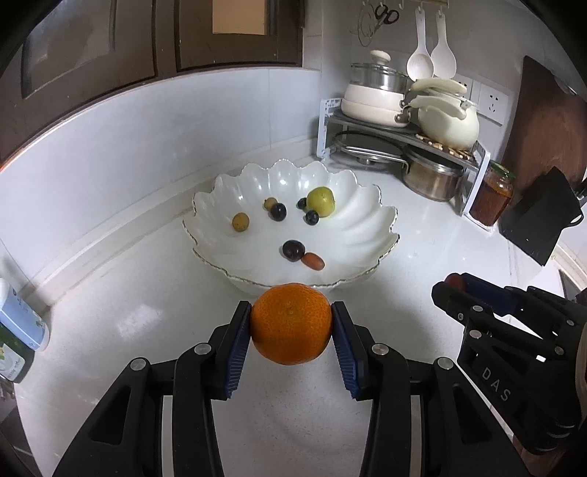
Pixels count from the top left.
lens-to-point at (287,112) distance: 18 inches
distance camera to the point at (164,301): 10 inches
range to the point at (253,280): 11 inches
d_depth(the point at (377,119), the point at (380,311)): 6 inches
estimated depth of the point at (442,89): 12 inches
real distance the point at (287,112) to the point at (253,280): 16 inches
